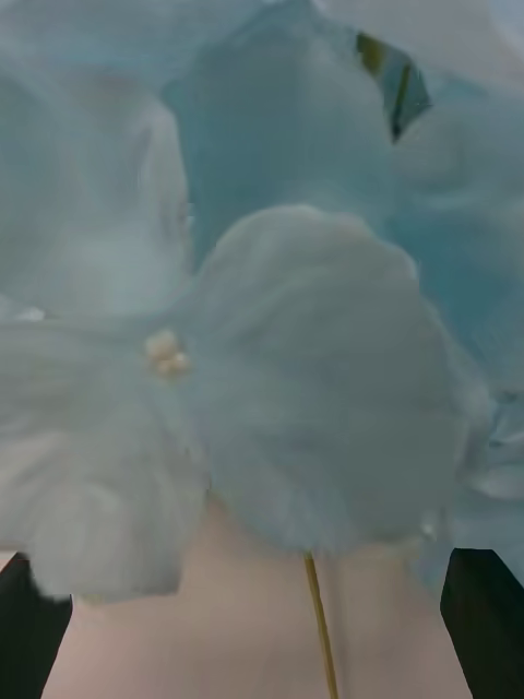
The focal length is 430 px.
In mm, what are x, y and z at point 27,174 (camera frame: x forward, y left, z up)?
(132, 72, 55)

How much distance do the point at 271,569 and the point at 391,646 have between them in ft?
0.17

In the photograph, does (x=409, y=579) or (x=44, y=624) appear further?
(x=409, y=579)

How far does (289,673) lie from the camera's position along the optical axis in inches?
5.90

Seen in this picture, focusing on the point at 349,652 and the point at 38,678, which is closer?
the point at 38,678

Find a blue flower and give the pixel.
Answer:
(284, 371)

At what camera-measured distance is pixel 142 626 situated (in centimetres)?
14.5

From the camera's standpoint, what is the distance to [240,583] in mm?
148

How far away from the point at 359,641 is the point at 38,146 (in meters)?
0.20

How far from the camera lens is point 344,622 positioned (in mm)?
152

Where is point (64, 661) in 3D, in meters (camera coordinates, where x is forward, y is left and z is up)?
(0.142, 0.065, -0.105)

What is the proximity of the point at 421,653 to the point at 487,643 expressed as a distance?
89mm

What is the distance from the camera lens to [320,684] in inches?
5.94

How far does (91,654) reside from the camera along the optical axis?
0.14m

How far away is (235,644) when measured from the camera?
148 millimetres

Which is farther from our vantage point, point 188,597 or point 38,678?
point 188,597

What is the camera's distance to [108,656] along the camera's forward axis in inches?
5.66

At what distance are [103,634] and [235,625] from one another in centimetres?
4.5
